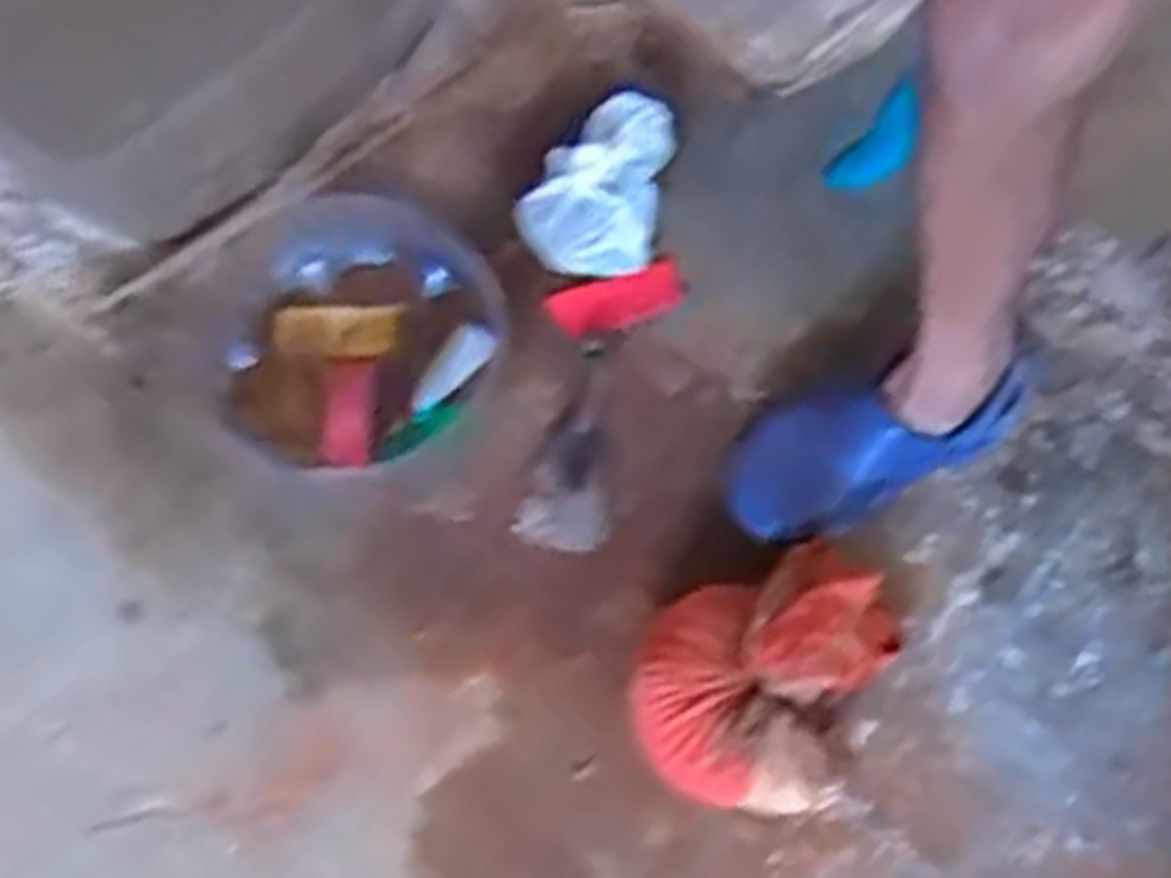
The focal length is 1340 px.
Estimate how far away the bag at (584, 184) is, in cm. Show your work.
Endpoints: (619, 90), (619, 277)
Real size ~ 16.1 cm
Size in pixels = 277 - 90 = 187 px
Distance = focal length * real size / size in pixels = 1340 * 16.1 / 187 = 115.4 cm
